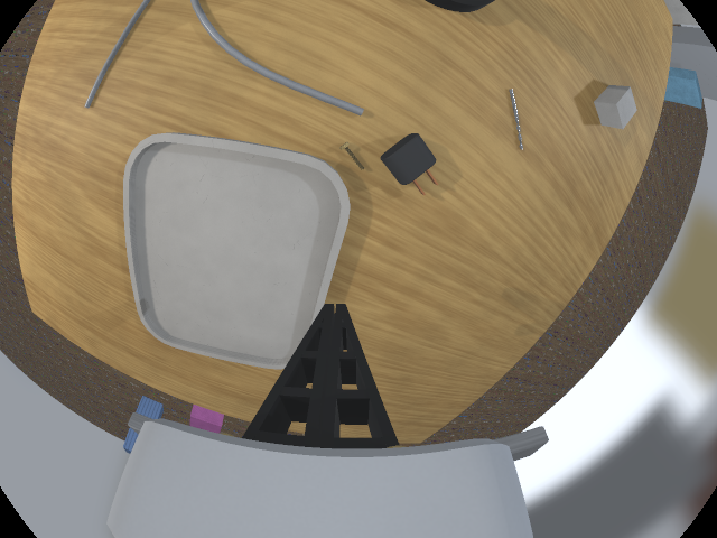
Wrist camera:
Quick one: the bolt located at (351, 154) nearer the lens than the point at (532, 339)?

yes

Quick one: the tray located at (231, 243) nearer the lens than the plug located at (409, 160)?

no

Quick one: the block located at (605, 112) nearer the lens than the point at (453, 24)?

no

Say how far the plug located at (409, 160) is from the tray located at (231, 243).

approx. 15 centimeters

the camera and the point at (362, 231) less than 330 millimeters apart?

yes

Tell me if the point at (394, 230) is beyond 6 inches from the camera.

yes

